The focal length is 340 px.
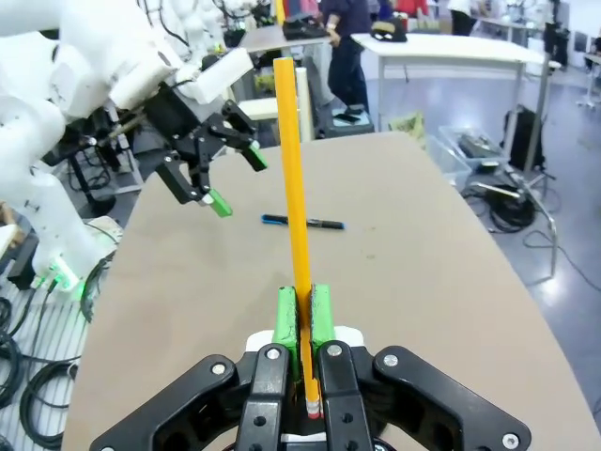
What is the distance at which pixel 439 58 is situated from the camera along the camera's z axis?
1473mm

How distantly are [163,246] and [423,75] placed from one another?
412.7 cm

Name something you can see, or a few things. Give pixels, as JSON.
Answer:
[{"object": "pencil", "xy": [292, 169]}]

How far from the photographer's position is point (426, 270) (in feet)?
1.382

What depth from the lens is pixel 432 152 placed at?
2181mm

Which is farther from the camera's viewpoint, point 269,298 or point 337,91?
point 337,91

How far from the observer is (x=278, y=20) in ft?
8.131

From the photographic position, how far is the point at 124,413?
1.002 feet

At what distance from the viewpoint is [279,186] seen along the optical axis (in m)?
0.608

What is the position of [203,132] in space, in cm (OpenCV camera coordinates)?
(-11.4, -11.7, 37.3)

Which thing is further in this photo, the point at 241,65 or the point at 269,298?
the point at 269,298

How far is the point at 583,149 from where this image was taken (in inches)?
89.42

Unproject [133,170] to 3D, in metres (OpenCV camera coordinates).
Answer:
(-1.330, -0.495, 2.451)

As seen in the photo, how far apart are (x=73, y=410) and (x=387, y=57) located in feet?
5.746

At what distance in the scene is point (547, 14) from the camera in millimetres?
1031

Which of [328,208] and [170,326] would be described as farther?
[328,208]

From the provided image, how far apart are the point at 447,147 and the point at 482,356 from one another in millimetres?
2097

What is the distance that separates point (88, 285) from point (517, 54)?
2.282m
